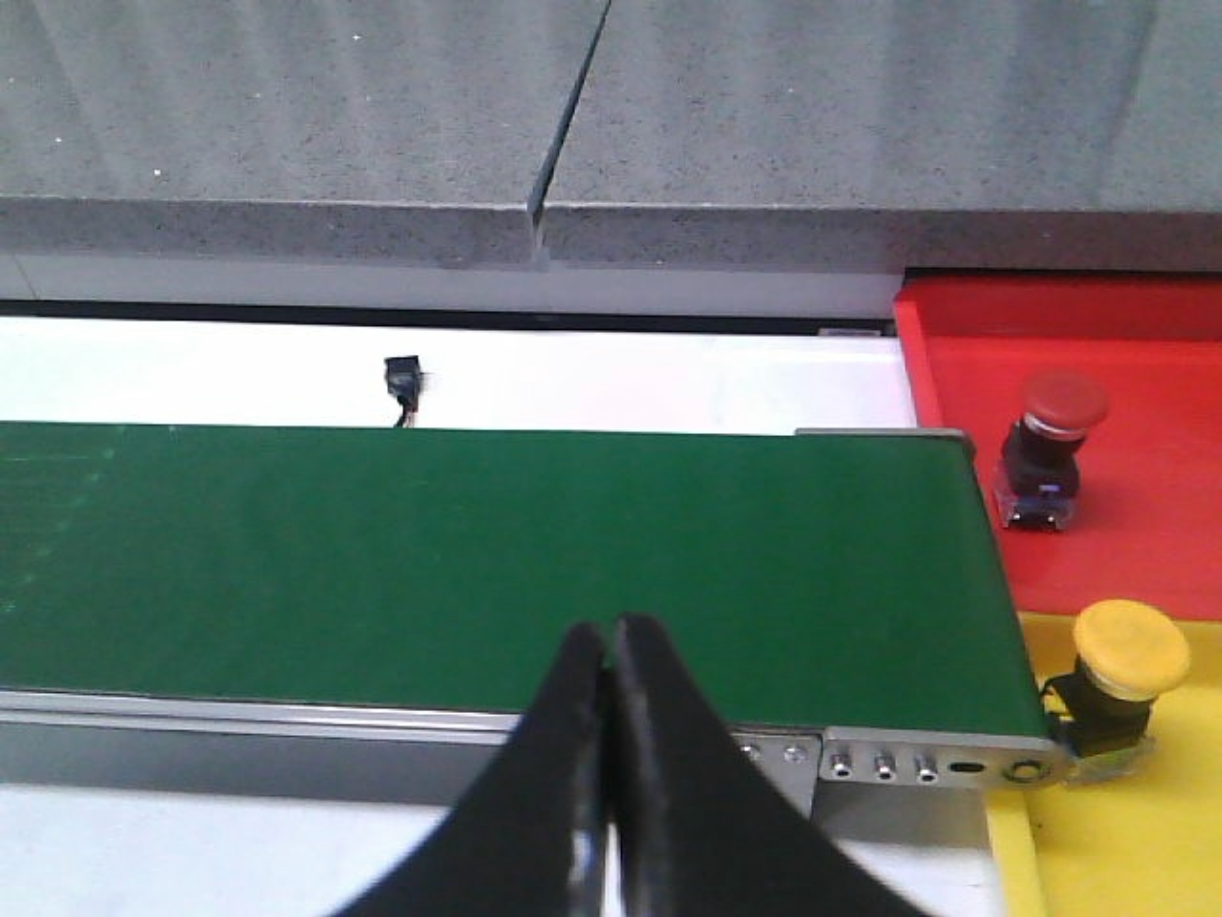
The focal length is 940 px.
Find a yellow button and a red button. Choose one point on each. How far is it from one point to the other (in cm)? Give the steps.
Yellow button: pixel (1131, 648), depth ≈ 33.1 cm
Red button: pixel (1066, 400), depth ≈ 42.7 cm
Difference in the image plane ≈ 9.3 cm
Depth difference = 42.7 - 33.1 = 9.6 cm
Distance = √(difference in the image plane² + depth difference²) = √(9.3² + 9.6²) = 13.4 cm
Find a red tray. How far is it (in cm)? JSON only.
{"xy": [1142, 539], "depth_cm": 46.2}
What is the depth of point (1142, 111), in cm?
59.9
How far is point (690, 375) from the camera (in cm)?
57.7
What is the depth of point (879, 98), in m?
0.635
